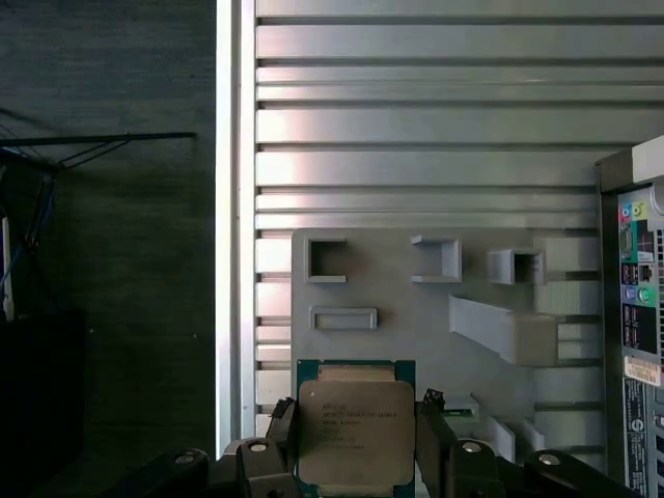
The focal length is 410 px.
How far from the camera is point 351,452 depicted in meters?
0.151

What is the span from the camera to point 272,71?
1.248 ft

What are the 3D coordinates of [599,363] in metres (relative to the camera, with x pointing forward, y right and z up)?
(0.373, 0.246, -0.100)

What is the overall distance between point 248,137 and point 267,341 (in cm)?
18.8

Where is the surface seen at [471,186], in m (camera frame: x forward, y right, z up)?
(0.377, 0.129, 0.063)

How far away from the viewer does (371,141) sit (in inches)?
14.83

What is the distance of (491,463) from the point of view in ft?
0.340

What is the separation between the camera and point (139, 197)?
1227 millimetres

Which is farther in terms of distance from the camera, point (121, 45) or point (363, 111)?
point (121, 45)

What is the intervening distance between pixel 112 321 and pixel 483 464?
1314mm

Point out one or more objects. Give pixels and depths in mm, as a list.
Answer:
- cpu [357,432]: 152 mm
- grey holder [415,331]: 367 mm

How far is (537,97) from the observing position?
0.377 metres

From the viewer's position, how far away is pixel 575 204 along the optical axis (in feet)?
1.234

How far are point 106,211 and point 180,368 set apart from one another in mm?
522

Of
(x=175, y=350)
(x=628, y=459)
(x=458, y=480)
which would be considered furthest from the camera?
(x=175, y=350)

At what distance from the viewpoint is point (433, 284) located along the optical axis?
368 mm

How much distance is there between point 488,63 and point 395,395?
1.128 ft

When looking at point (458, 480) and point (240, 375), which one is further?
point (240, 375)
